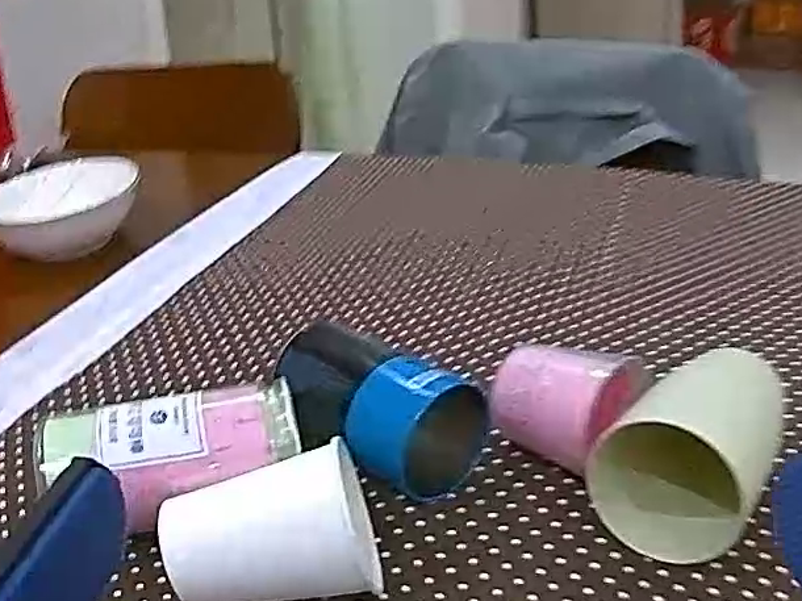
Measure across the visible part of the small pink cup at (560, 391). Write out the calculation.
True size ~ 6.1 cm
Edge pixels: (521, 447), (588, 353)
Apparent size = sqrt((588 - 521)**2 + (447 - 353)**2) = 115 px
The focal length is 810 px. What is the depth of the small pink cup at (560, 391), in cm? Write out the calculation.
Depth = focal length * true size / apparent size = 810 * 6.1 / 115 = 43.0 cm
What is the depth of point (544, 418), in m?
0.403
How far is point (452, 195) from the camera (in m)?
0.809
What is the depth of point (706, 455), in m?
0.388
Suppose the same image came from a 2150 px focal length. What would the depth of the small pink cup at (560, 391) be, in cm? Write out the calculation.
Depth = focal length * true size / apparent size = 2150 * 6.1 / 115 = 114.0 cm
